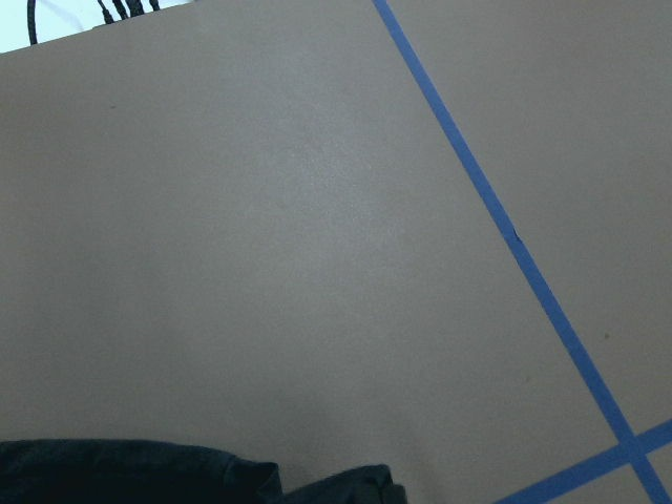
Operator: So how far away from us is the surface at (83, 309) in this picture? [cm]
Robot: 28.4
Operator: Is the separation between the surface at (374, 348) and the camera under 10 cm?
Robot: no
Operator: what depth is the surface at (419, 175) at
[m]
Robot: 0.323
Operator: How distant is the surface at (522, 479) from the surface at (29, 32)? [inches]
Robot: 18.3
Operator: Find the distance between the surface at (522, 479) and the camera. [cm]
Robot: 25.1
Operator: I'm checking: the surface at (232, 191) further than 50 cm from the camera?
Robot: no
